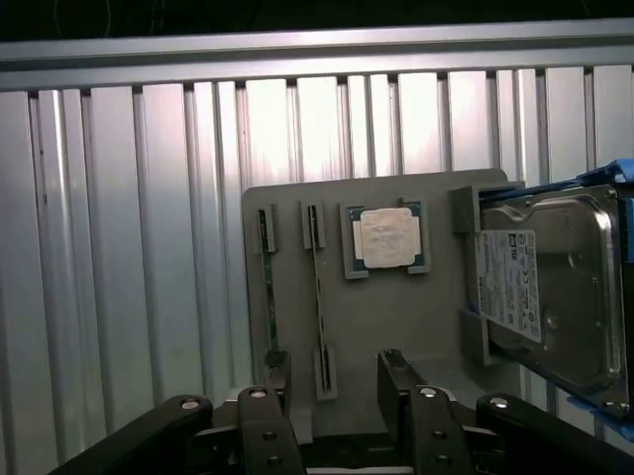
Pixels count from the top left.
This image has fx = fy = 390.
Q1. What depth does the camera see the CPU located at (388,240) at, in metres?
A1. 0.288 m

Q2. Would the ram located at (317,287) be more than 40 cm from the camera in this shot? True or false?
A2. false

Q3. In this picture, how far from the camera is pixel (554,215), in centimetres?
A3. 19.0 cm

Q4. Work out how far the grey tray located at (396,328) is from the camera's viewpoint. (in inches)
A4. 11.9 in

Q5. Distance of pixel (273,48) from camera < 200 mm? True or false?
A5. false

